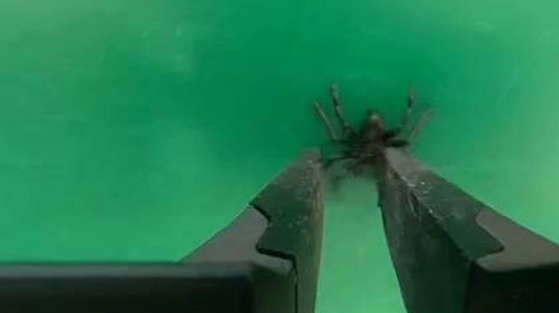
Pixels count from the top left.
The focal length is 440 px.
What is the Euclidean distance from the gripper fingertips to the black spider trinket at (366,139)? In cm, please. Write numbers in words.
one centimetre
